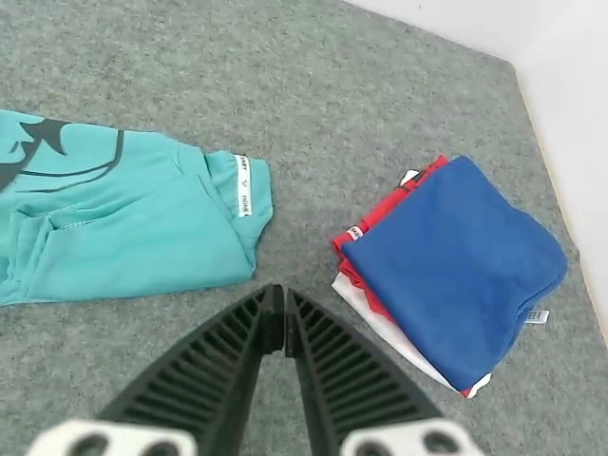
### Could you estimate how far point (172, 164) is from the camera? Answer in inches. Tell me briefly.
Measured from the camera, point (172, 164) is 12.7 in away.

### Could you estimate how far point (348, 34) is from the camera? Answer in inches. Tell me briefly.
Measured from the camera, point (348, 34) is 19.7 in away.

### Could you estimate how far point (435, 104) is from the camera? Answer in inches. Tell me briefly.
Measured from the camera, point (435, 104) is 20.2 in away.

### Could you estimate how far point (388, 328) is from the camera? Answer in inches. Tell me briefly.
Measured from the camera, point (388, 328) is 13.6 in away.

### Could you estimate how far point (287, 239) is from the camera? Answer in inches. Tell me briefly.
Measured from the camera, point (287, 239) is 14.0 in away.

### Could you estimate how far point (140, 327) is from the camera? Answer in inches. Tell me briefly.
Measured from the camera, point (140, 327) is 11.2 in away.

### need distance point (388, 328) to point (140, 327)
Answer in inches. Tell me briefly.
Measured in 3D, the distance from point (388, 328) to point (140, 327) is 7.3 in.

